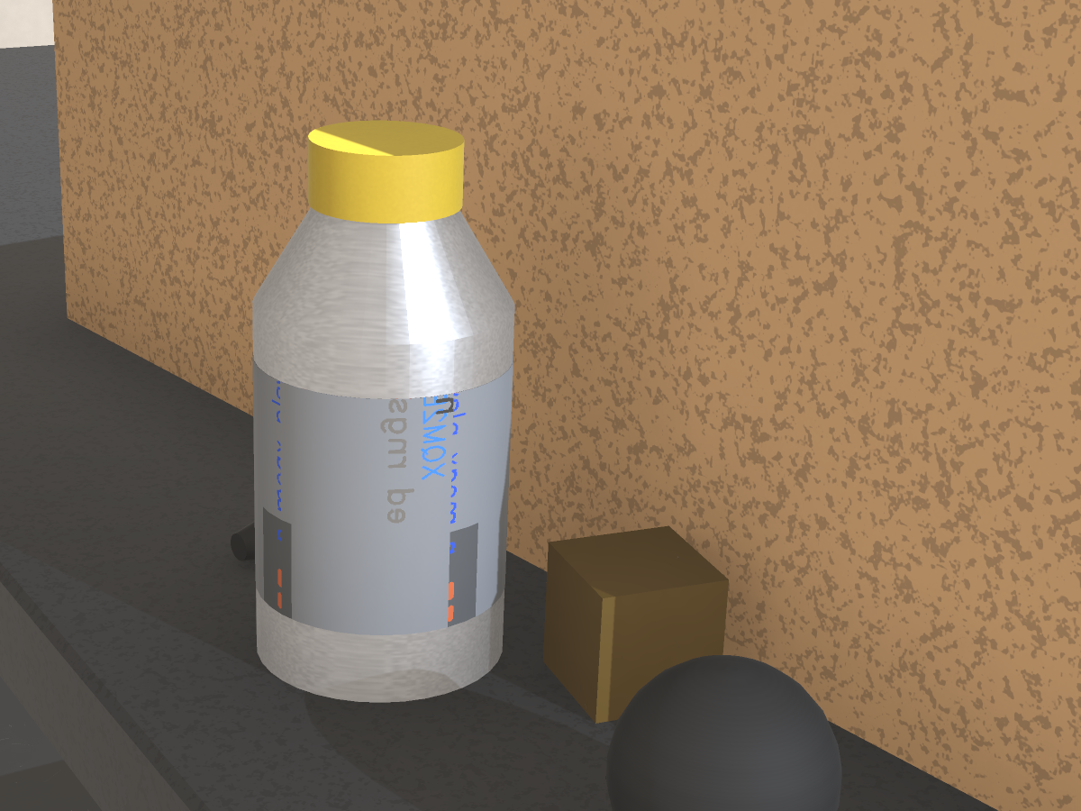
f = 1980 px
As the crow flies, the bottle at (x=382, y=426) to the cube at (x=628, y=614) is 6.0 centimeters.
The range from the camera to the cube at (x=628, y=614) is 38.5 centimeters.
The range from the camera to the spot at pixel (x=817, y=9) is 36.0 centimeters.
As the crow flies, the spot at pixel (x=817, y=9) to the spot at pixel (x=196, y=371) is 25.5 centimeters.
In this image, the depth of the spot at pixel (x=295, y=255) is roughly 38.0 centimeters.
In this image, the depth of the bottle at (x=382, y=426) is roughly 37.4 centimeters.
